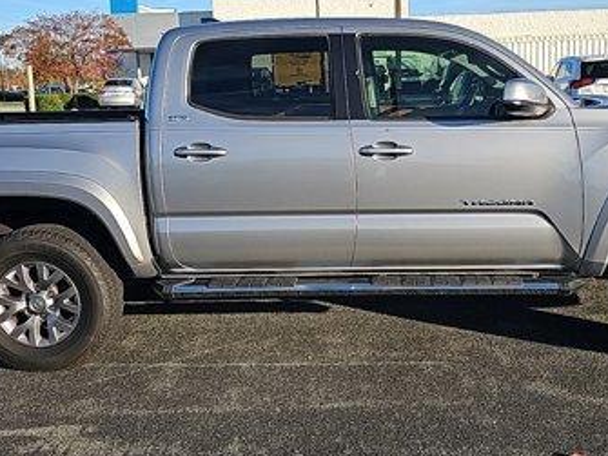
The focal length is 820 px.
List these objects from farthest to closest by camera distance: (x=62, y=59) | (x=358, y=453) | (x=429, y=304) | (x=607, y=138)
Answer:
(x=62, y=59) > (x=429, y=304) > (x=607, y=138) > (x=358, y=453)

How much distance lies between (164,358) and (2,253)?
110cm

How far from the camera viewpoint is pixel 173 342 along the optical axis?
5.28 m

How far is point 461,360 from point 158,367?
1.75 meters

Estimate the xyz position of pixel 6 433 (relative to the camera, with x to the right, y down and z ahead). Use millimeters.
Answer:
(-1418, 978, 4080)

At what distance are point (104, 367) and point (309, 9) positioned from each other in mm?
52056

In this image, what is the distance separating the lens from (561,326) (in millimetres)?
5211

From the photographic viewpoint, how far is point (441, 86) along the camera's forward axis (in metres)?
4.67

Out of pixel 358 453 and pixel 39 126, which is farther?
pixel 39 126

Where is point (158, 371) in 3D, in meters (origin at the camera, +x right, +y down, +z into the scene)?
(-0.82, 0.81, 4.79)

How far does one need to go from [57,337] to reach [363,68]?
2.34 metres

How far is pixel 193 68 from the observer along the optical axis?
4.76 m

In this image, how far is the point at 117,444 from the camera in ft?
12.8

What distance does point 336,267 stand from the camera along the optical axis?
4.76m

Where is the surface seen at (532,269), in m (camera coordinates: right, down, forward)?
(1.31, 0.24, 4.64)

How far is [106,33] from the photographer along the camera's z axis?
53.1 meters

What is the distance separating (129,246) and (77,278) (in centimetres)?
35

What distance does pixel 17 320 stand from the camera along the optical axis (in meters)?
4.87

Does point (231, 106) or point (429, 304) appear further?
point (429, 304)

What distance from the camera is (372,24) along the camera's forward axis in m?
4.76

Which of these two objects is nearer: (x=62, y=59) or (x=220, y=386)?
(x=220, y=386)

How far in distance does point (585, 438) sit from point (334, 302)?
2.54m

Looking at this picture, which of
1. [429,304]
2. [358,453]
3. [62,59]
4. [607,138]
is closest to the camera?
[358,453]
